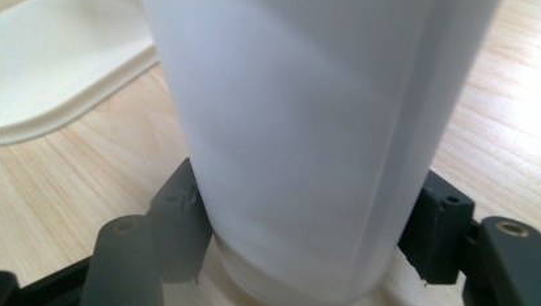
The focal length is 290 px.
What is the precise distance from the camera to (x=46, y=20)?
0.174 meters

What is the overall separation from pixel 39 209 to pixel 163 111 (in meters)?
0.065

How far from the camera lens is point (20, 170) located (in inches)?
4.99

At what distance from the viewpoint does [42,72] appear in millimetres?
149

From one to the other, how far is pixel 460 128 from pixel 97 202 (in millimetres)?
161

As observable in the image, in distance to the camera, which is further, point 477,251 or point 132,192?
point 132,192

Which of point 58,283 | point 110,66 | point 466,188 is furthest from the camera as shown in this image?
point 110,66

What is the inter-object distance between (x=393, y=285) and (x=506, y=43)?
0.519 feet

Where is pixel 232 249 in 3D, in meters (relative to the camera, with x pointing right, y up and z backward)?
(-0.010, -0.025, -0.073)

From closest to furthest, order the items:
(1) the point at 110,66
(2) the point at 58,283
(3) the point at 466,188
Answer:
(2) the point at 58,283 → (3) the point at 466,188 → (1) the point at 110,66

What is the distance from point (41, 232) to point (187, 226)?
8.1 centimetres

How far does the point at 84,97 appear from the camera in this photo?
0.463 feet

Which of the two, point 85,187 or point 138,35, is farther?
point 138,35

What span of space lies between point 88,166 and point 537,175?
0.626ft

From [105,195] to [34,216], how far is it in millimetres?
28

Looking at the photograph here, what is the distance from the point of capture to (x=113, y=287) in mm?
49

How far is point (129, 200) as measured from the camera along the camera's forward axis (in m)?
0.117

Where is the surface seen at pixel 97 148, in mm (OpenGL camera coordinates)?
(-80, 2, -131)

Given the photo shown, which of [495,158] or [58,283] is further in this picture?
[495,158]

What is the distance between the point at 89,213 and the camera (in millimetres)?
115

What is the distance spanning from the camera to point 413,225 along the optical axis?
0.252 feet

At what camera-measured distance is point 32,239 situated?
0.361 feet

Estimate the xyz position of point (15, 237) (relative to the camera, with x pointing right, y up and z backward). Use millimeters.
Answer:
(-100, -33, -111)
